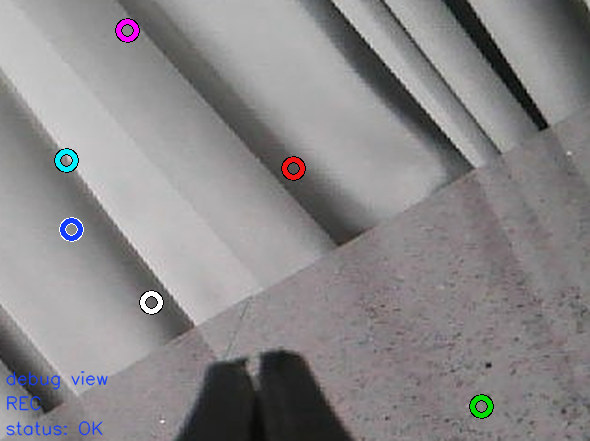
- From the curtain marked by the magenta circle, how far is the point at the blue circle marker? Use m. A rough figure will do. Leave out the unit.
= 0.16
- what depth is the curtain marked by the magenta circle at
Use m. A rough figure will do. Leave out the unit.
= 0.64
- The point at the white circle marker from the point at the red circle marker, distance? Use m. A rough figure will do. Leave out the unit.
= 0.16
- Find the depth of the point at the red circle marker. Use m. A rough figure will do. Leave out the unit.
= 0.69
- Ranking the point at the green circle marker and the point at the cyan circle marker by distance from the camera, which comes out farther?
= point at the cyan circle marker
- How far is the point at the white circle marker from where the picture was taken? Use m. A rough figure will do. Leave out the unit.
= 0.73
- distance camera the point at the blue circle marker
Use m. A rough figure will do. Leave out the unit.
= 0.70
